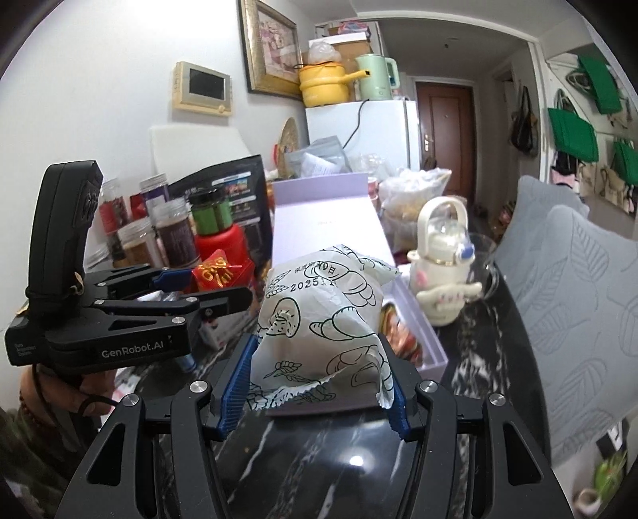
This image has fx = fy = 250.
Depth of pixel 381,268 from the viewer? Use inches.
4.7
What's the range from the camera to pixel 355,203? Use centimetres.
53.2
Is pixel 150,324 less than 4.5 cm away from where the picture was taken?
no
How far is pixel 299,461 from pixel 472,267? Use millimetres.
346
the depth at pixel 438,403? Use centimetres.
6.1
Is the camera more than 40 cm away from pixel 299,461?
no
